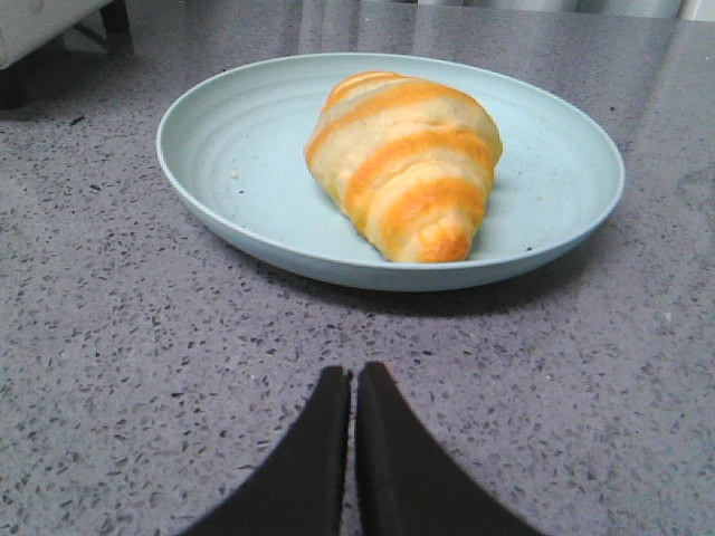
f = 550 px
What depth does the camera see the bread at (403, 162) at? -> 20.2 centimeters
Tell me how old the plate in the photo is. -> Can't tell from the photo.
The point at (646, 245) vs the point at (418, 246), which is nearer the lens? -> the point at (418, 246)
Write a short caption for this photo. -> Croissant on a plate
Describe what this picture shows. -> A croissant-shaped item sits on a pale blue plate on a speckled grey surface, with dark gripper fingers at the bottom edge.
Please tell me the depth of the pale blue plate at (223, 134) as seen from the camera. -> 27.2 centimeters
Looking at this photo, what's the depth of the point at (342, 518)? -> 6.3 centimeters
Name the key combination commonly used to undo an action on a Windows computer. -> Ctrl+Z
